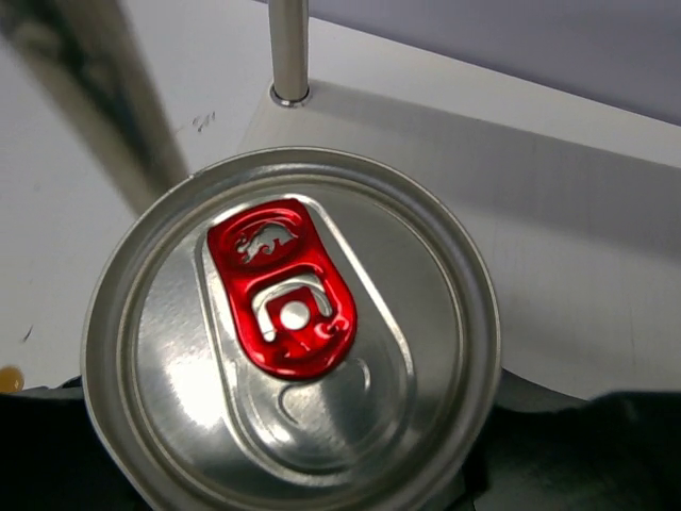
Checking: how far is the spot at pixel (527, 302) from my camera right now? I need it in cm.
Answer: Approx. 25.0 centimeters.
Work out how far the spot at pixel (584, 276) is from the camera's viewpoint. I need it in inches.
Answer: Approx. 10.3 inches.
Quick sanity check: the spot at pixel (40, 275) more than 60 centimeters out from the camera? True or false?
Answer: False.
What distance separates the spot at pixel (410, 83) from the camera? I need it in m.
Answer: Approx. 0.408 meters.
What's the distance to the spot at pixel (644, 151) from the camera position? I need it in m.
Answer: Approx. 0.397 meters.
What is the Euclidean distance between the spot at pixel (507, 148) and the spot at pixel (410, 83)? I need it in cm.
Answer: Approx. 15.1 centimeters.
